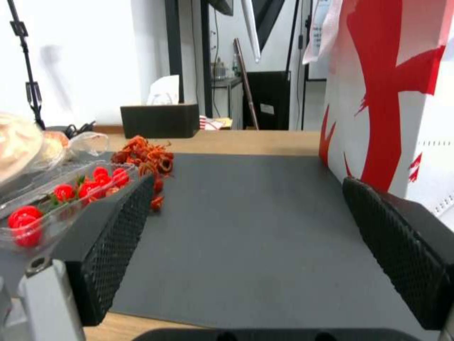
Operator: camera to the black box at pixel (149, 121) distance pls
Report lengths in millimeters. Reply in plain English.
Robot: Looking through the camera, the black box at pixel (149, 121) is about 734 mm away.
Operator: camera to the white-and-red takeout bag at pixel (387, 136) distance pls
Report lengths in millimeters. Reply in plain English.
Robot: Looking through the camera, the white-and-red takeout bag at pixel (387, 136) is about 261 mm away.
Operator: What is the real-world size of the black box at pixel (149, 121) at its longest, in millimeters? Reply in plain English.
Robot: The true length of the black box at pixel (149, 121), not its pixel size, is 247 mm.
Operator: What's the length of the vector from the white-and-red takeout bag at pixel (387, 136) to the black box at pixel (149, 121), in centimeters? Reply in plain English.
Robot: The 3D distance between the white-and-red takeout bag at pixel (387, 136) and the black box at pixel (149, 121) comes to 64.8 cm.
